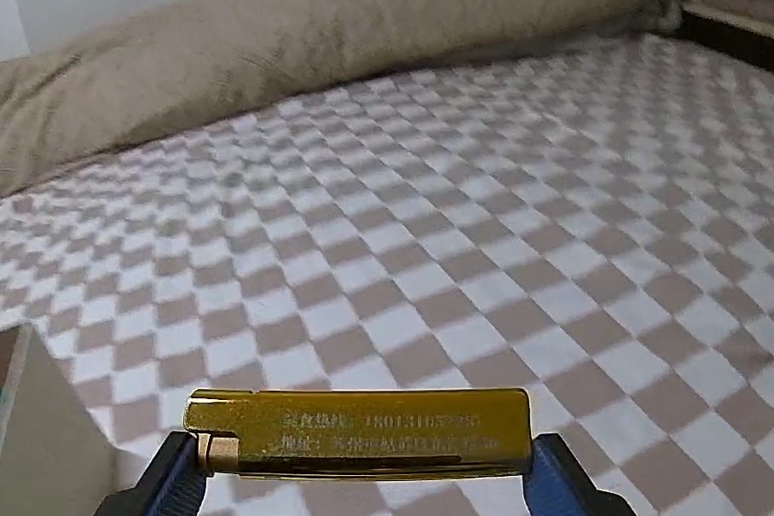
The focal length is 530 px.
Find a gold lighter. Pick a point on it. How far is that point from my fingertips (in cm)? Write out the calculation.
Where the fingertips would meet: at (370, 448), depth ≈ 12.9 cm
Gold lighter: at (268, 434), depth ≈ 10.7 cm
Forward = object depth - fingertip depth = 10.7 - 12.9 = -2.2 cm
Right of the fingertips ≈ -2.2 cm
Down from the fingertips ≈ -0.9 cm
Distance = √(forward² + right² + down²) = √((-2.2)² + (-2.2)² + (-0.9)²) = 3.2 cm
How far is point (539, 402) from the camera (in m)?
0.299
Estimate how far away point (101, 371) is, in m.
0.382
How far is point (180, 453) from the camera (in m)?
0.100
